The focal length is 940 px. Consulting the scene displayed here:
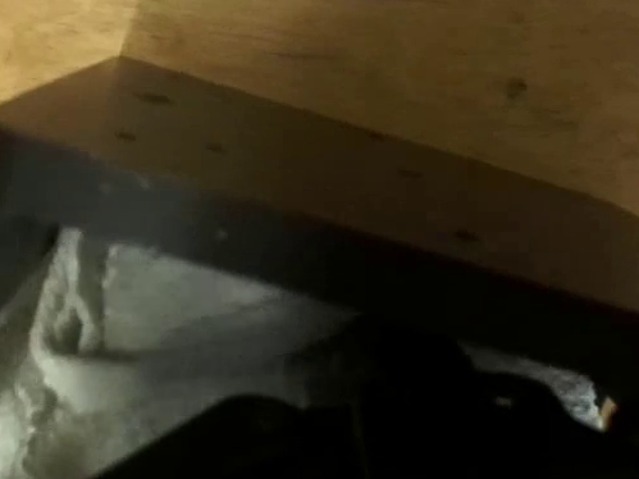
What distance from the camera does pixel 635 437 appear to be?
0.123m

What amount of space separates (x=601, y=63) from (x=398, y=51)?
0.052 meters

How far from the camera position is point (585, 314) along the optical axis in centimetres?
12.2

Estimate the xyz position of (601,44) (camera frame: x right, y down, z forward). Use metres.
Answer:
(0.071, -0.050, 0.248)

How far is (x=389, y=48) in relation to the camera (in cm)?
24.4

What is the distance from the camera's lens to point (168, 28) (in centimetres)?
23.9

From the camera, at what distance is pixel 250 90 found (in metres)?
0.244

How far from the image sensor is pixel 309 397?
155mm

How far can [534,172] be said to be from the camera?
25.5cm

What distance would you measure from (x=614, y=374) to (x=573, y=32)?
14.4 cm

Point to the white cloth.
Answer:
[138, 368]

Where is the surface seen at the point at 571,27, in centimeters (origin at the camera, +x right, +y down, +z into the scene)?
(6.3, -5.4, 24.6)

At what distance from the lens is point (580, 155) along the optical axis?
0.836ft
